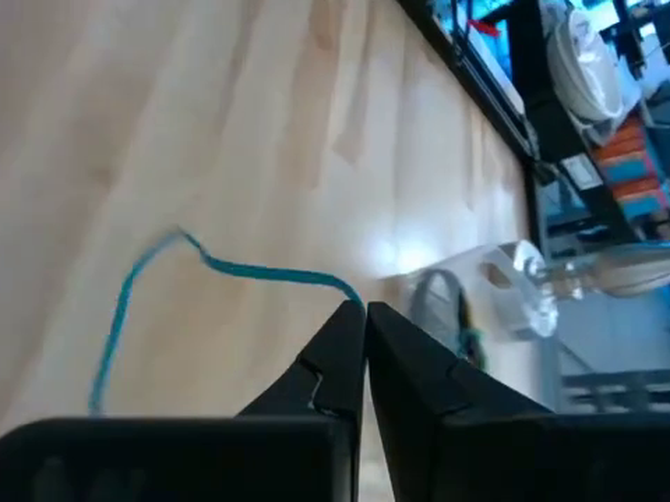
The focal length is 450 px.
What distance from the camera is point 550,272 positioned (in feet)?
1.817

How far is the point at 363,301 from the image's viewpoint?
353 millimetres

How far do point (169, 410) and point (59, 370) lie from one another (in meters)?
0.054

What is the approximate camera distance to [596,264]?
1.698ft

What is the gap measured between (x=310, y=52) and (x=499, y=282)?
1.123 ft

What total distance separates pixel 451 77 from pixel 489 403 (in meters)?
0.630

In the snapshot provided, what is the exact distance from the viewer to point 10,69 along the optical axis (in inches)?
7.84

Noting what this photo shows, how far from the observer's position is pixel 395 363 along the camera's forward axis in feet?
0.255

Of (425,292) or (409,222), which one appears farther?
(409,222)

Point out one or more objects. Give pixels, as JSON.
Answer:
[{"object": "thin teal rubber band", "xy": [122, 301]}]

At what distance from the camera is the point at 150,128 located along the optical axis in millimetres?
246

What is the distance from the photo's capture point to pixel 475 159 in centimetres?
61.3

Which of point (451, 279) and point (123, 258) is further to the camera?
point (451, 279)

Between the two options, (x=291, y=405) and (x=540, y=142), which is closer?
(x=291, y=405)

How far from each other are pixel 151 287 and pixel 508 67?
1367 mm

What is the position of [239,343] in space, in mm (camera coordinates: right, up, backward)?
(-54, -52, -257)

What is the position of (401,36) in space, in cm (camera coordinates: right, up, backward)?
(7.7, 25.0, -52.7)

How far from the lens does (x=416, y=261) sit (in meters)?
0.429
